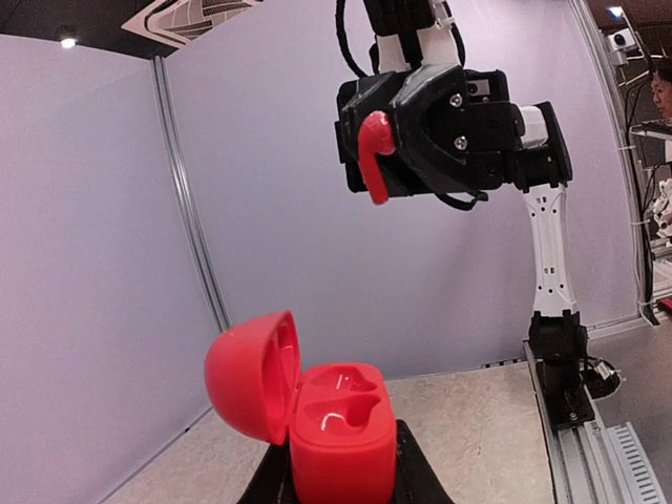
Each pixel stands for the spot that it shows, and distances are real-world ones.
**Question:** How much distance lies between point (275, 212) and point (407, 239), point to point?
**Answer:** They're about 312 mm apart.

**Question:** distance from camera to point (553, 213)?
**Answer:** The depth is 458 mm.

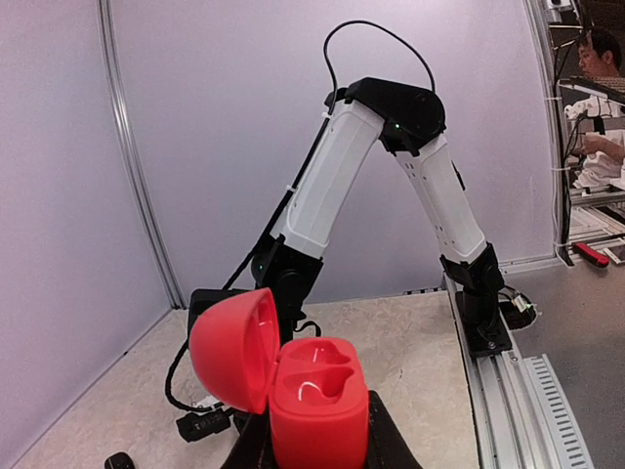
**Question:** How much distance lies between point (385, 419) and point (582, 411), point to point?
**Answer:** They're about 423 mm apart.

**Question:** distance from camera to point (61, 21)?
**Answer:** The depth is 571 mm.

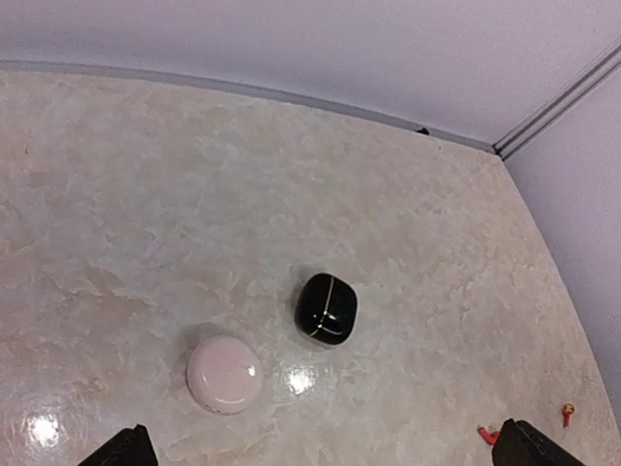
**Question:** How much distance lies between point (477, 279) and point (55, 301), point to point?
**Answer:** They're about 429 mm apart.

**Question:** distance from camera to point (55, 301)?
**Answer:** The depth is 225 mm.

